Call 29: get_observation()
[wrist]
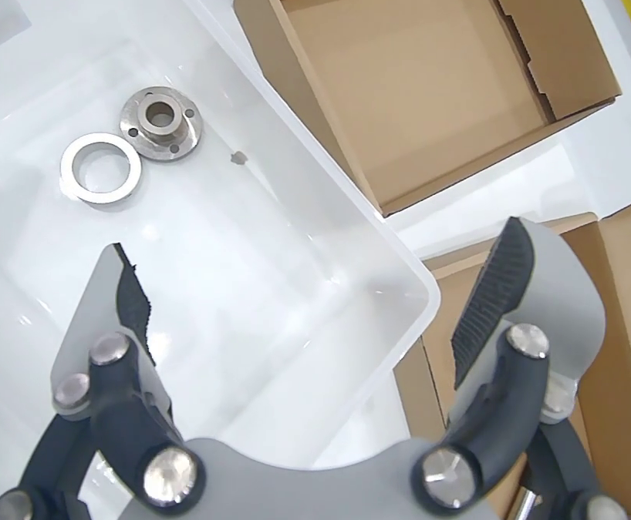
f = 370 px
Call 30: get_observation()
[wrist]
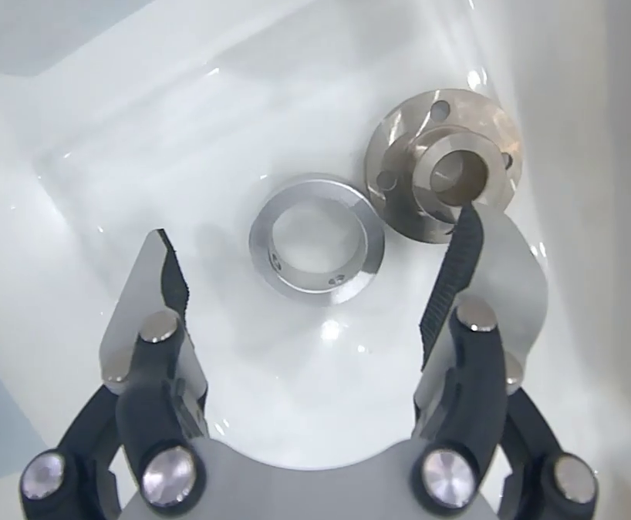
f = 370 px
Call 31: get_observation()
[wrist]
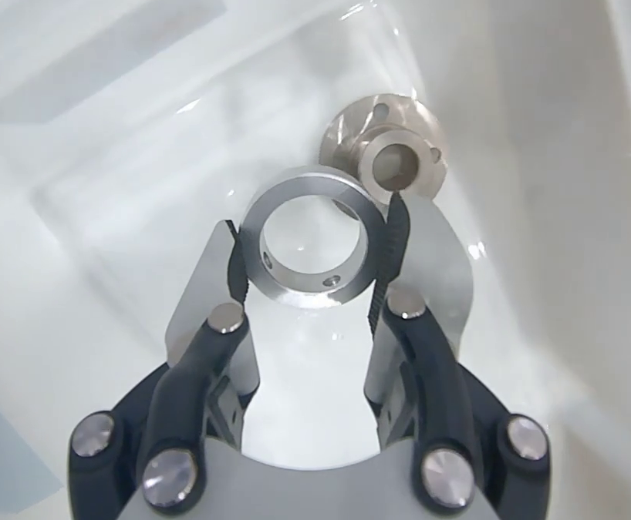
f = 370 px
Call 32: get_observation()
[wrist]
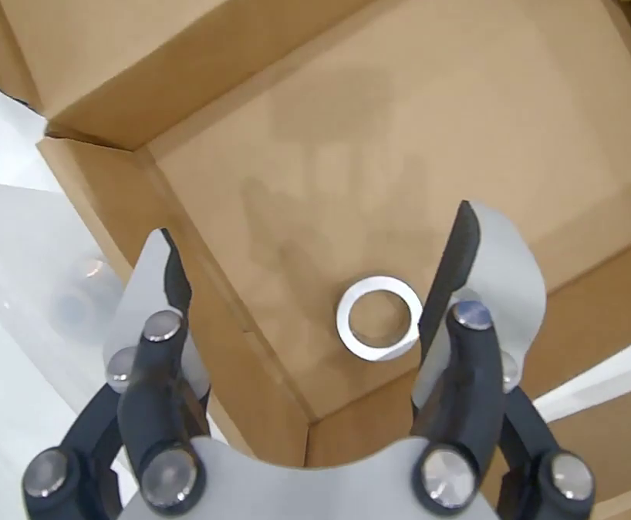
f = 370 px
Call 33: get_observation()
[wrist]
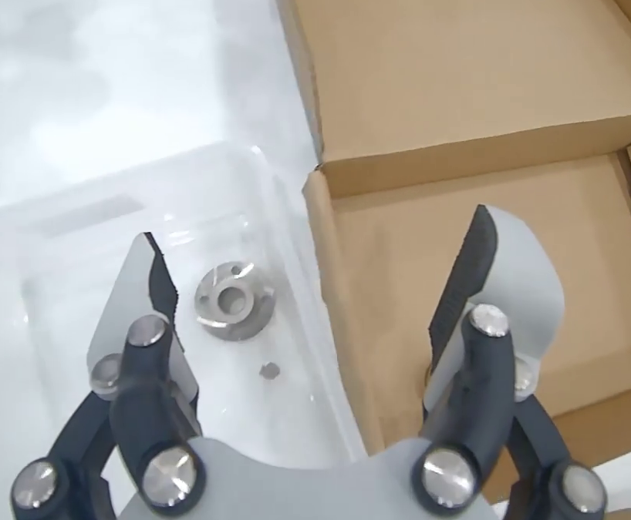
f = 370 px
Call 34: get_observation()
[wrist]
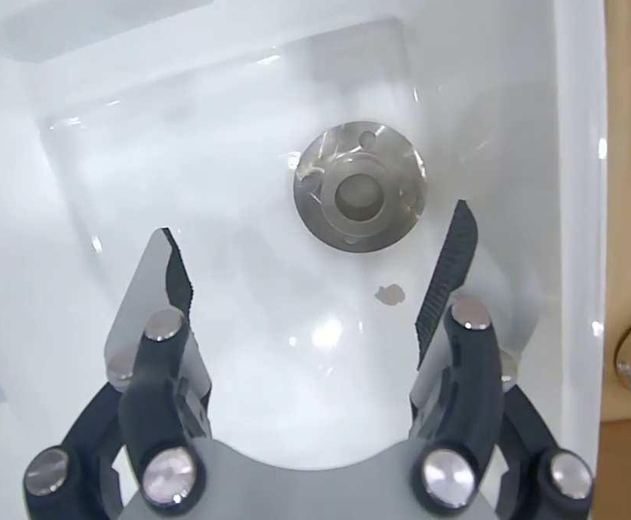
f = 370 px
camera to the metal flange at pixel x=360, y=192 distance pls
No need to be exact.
Approximately 17 cm.

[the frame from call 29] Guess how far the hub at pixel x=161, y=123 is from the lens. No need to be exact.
Approximately 27 cm.

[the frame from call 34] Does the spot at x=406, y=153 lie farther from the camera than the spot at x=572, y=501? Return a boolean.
True

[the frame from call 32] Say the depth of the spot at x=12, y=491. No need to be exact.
Approximately 29 cm.

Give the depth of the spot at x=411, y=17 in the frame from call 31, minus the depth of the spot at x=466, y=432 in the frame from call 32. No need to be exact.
8 cm.

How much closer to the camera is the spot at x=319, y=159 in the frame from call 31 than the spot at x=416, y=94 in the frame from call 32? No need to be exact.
4 cm.

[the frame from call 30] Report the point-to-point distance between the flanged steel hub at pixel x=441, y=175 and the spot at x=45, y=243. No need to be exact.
Approximately 17 cm.

